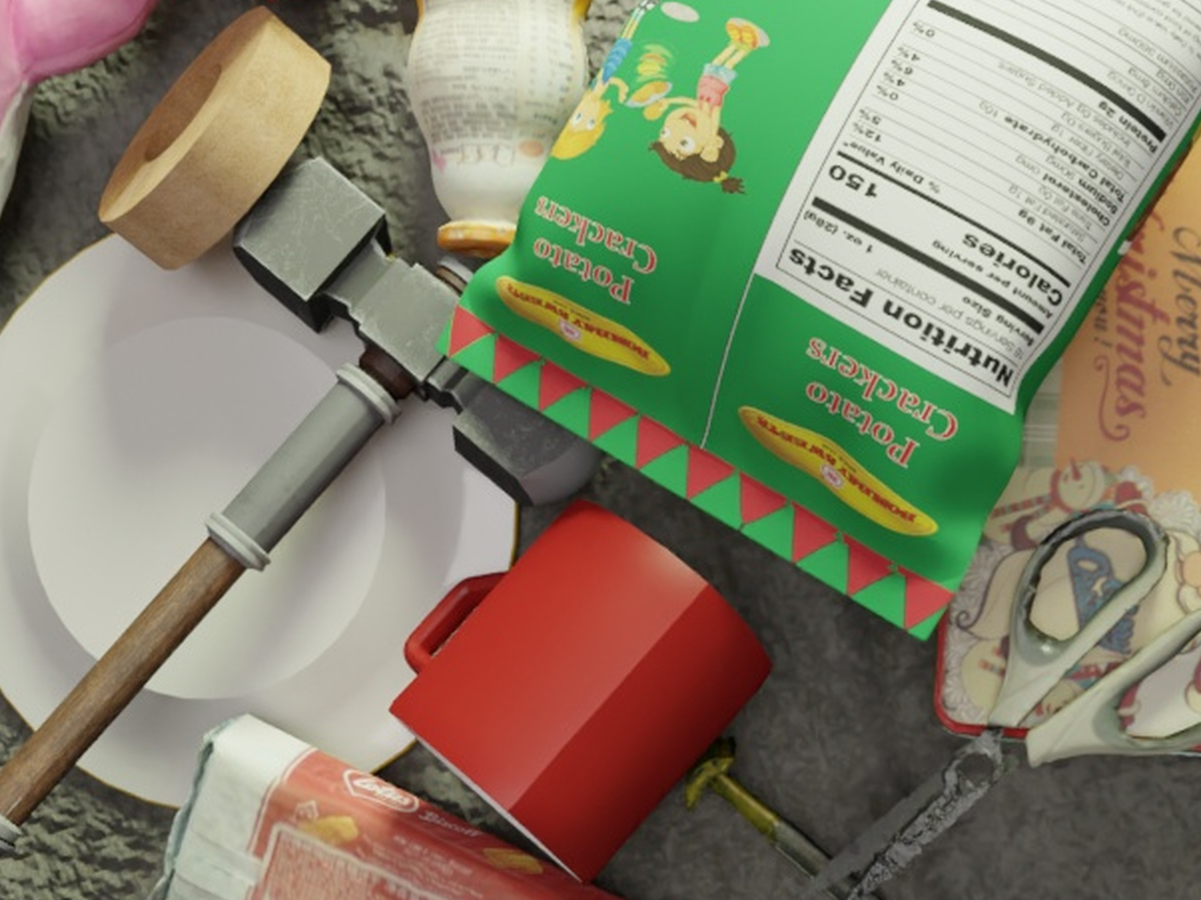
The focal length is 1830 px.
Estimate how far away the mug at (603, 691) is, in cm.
62.3
